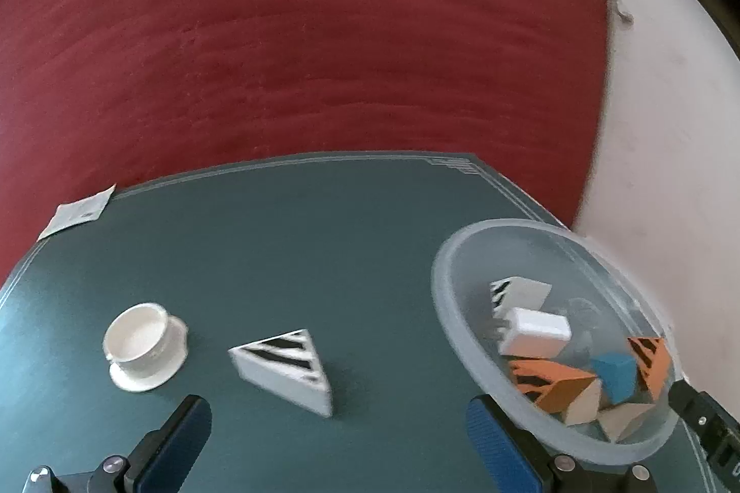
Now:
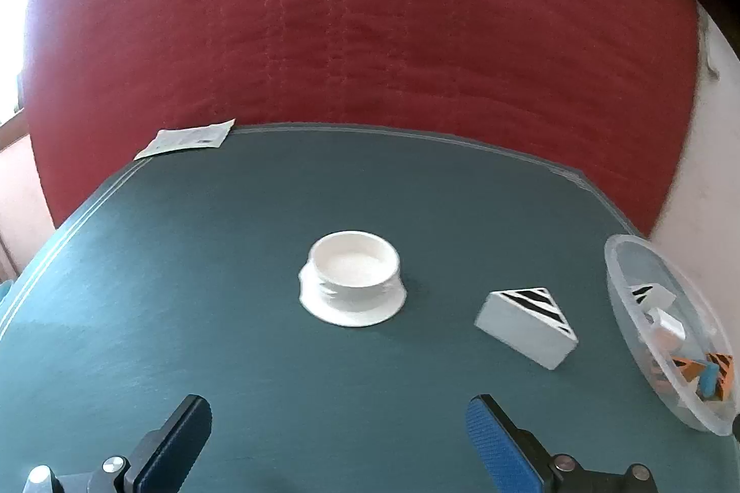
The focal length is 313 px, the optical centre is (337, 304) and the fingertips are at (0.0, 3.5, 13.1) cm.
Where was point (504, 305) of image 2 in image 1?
[244, 359]
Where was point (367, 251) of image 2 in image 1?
[151, 321]
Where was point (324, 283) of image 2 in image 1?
[111, 360]
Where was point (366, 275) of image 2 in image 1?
[142, 346]
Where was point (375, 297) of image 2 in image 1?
[155, 362]
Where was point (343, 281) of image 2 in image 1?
[124, 356]
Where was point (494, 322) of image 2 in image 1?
[251, 375]
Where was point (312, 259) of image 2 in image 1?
[107, 340]
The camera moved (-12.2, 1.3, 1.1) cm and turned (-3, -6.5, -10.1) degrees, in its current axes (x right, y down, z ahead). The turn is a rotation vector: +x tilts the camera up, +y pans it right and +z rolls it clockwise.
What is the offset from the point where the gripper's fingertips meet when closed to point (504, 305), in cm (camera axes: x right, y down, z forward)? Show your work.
Same point in image 1: (244, 359)
Lens distortion: too large to triangulate
Estimated depth ≈ 15.0 cm
Right of the camera ≈ 8.9 cm
Down from the camera ≈ 0.0 cm
From the fingertips = (right, down, depth) - fingertips = (8.9, 0.0, 15.0) - (0.0, 3.5, 13.1) = (8.9, -3.5, 1.9) cm
Between the fingers? no
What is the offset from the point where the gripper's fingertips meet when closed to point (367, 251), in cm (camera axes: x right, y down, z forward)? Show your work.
Same point in image 1: (151, 321)
Lens distortion: too large to triangulate
Estimated depth ≈ 18.7 cm
Right of the camera = (x - centre x) × depth / focal length = (367 - 337) × 18.7 / 313 = 1.8 cm
Down from the camera = (y - centre y) × depth / focal length = (251 - 304) × 18.7 / 313 = -3.2 cm
From the fingertips = (right, down, depth) - fingertips = (1.8, -3.2, 18.7) - (0.0, 3.5, 13.1) = (1.8, -6.7, 5.6) cm
Between the fingers? no
